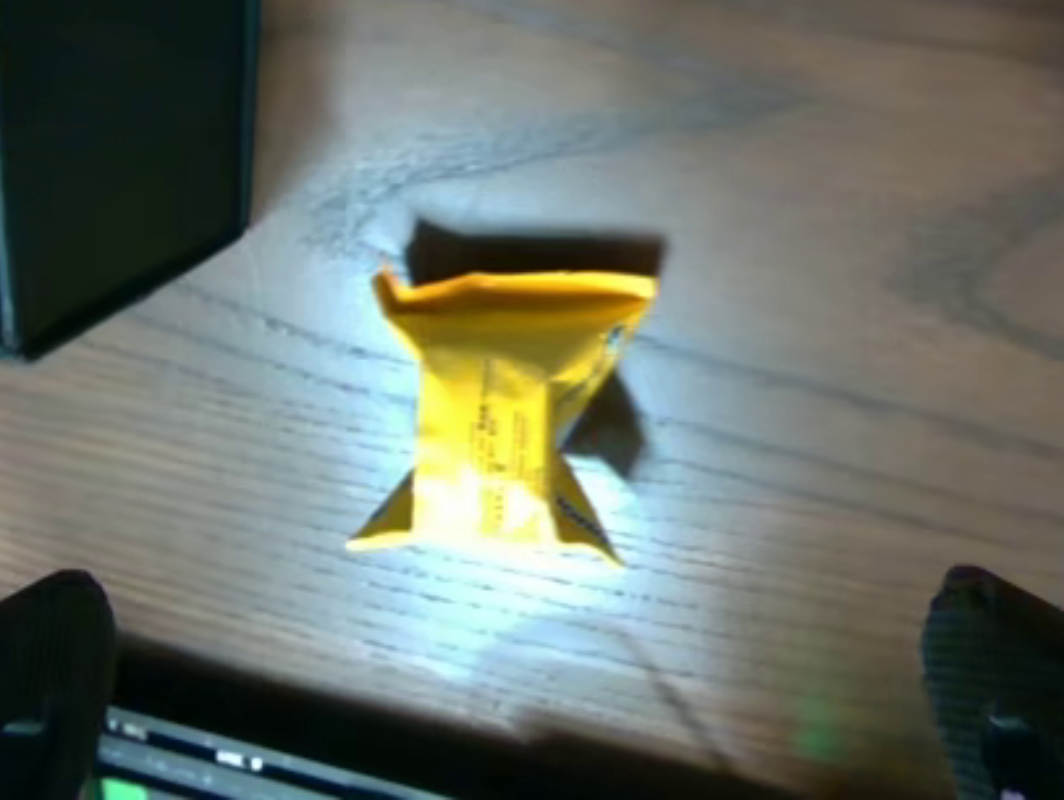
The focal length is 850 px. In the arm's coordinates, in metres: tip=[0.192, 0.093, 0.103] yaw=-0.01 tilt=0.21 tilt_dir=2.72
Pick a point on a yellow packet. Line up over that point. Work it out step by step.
Yellow packet: pixel (517, 339)
Where the gripper would land: (592, 335)
Offset right in the picture ≈ -0.016 m
Offset up in the picture ≈ -0.001 m
Picture right, in the arm's axes = (cos(yaw), sin(yaw)) = (cos(-0.01), sin(-0.01)) = (1.000, -0.010)
Picture up, in the arm's axes = (-sin(yaw), cos(yaw)) = (0.010, 1.000)
Move = offset right × picture right + offset up × picture up = -0.016 × (1.000, -0.010) + (-0.001) × (0.010, 1.000) = (-0.016, -0.001) m
Goal = tip + move = (0.192, 0.093) + (-0.016, -0.001) = (0.176, 0.092) m
Length of the move = √((-0.016)² + (-0.001)²) = 0.016 m
Lined up already (within 0.02 m)? 0.016 < 0.02, so yes
